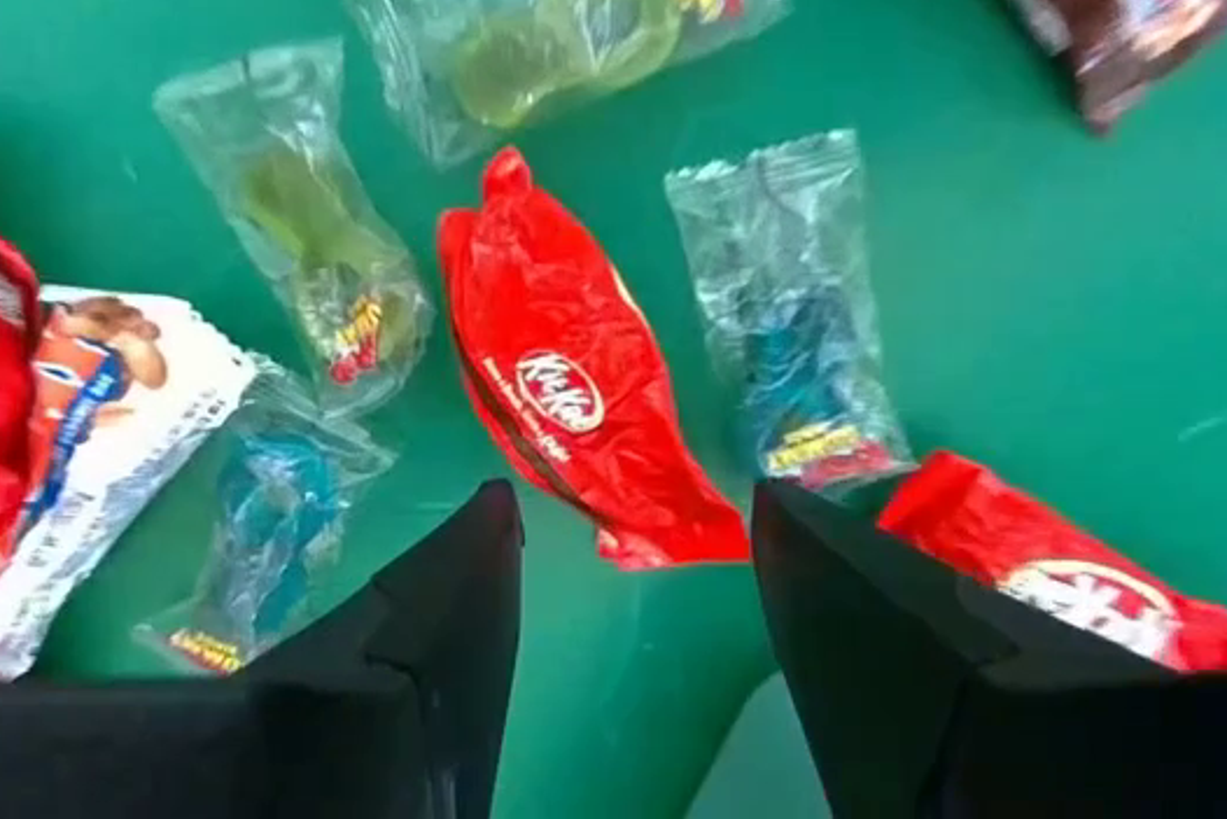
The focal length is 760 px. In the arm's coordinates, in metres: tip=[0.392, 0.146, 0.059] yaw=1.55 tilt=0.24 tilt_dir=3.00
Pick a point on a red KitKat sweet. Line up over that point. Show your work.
Red KitKat sweet: pixel (575, 400)
Where the gripper would land: (611, 469)
Offset right in the image ≈ -0.006 m
Offset up in the image ≈ 0.013 m
Image right, in the arm's axes = (cos(yaw), sin(yaw)) = (cos(1.55), sin(1.55)) = (0.021, 1.000)
Image up, in the arm's axes = (-sin(yaw), cos(yaw)) = (-1.000, 0.021)
Move = offset right · image right + offset up · image up = -0.006 · (0.021, 1.000) + 0.013 · (-1.000, 0.021) = (-0.013, -0.006) m
Goal = tip + move = (0.392, 0.146) + (-0.013, -0.006) = (0.379, 0.140) m
Distance to move = √((-0.013)² + (-0.006)²) = 0.014 m
Lined up to begin with (within 0.02 m)? 0.014 < 0.02, so yes
